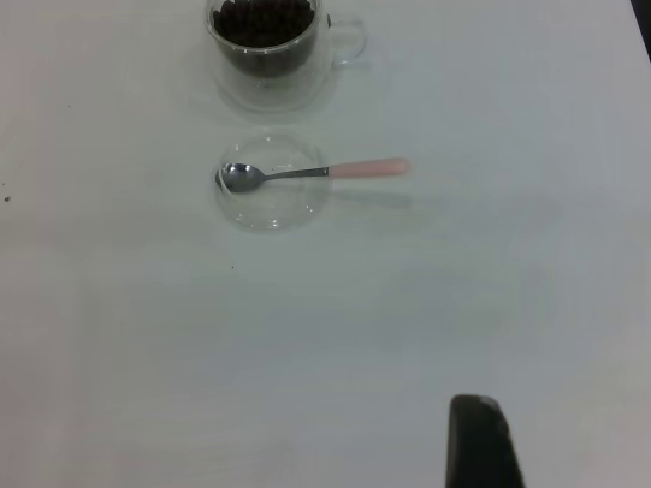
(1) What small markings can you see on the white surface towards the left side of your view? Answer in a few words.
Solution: Small dark specks
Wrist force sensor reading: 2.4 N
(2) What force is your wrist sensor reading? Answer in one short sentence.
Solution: My wrist force sensor reads 2.4 N.
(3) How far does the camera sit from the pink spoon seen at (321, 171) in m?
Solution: 0.532
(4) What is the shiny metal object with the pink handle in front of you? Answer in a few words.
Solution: A spoon
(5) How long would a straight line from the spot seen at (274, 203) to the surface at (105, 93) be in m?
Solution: 0.180
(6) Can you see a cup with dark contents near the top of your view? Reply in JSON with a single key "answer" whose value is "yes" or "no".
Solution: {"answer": "yes"}
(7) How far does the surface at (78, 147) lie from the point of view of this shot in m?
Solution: 0.581
